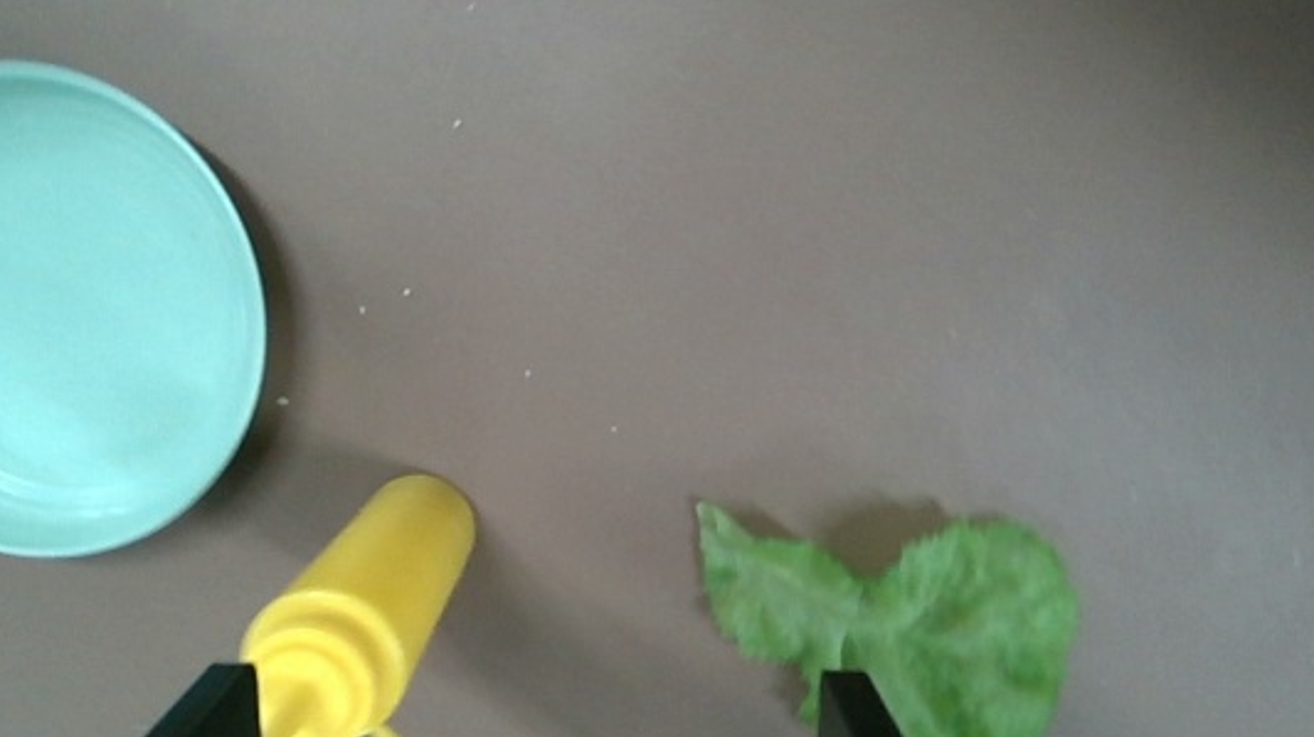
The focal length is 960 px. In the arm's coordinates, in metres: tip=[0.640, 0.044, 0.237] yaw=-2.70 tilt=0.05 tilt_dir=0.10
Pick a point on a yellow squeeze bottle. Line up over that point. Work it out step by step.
Yellow squeeze bottle: pixel (338, 647)
Going straight down, the gripper lands at: (604, 430)
Error right in the image: about -0.067 m
Error up in the image: about -0.032 m
Image right, in the arm's axes = (cos(yaw), sin(yaw)) = (cos(-2.70), sin(-2.70)) = (-0.904, -0.427)
Image up, in the arm's axes = (-sin(yaw), cos(yaw)) = (0.427, -0.904)
Move = error right * image right + error up * image up = -0.067 * (-0.904, -0.427) + (-0.032) * (0.427, -0.904) = (0.047, 0.058) m
New position = tip + move = (0.640, 0.044) + (0.047, 0.058) = (0.687, 0.102) m
Distance to move = sqrt(0.047^2 + 0.058^2) = 0.075 m
Lined up before moving (within 0.02 m)? 0.075 >= 0.02, so no
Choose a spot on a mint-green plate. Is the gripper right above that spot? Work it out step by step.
Mint-green plate: pixel (43, 301)
Going straight down, the gripper lands at: (604, 430)
Error right in the image: about -0.236 m
Error up in the image: about 0.056 m
Image right, in the arm's axes = (cos(yaw), sin(yaw)) = (cos(-2.70), sin(-2.70)) = (-0.904, -0.427)
Image up, in the arm's axes = (-sin(yaw), cos(yaw)) = (0.427, -0.904)
Move = error right * image right + error up * image up = -0.236 * (-0.904, -0.427) + 0.056 * (0.427, -0.904) = (0.237, 0.050) m
New position = tip + move = (0.640, 0.044) + (0.237, 0.050) = (0.877, 0.094) m
Distance to move = sqrt(0.237^2 + 0.050^2) = 0.242 m
Lined up (within 0.02 m)? 0.242 >= 0.02, so no
